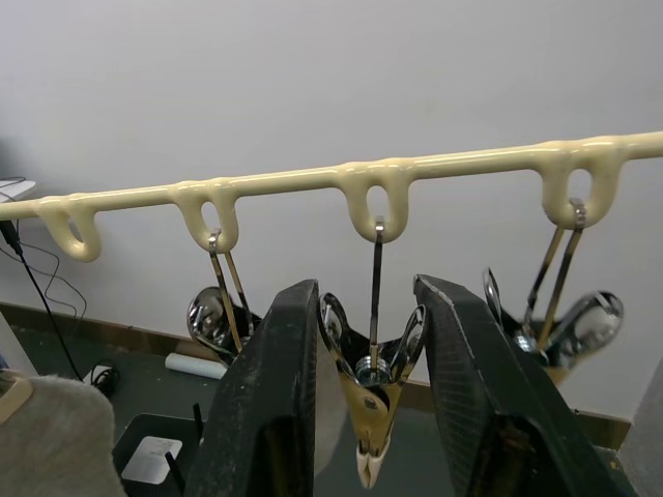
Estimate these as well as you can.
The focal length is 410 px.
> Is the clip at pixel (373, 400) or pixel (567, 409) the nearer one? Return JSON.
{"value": "pixel (567, 409)"}
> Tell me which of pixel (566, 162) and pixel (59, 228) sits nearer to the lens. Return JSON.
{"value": "pixel (566, 162)"}
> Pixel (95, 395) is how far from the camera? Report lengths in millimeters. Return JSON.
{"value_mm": 210}
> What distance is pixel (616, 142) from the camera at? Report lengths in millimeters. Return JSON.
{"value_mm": 98}
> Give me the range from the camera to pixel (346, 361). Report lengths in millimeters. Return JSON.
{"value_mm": 108}
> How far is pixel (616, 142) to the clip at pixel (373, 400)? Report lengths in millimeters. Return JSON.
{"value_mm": 87}
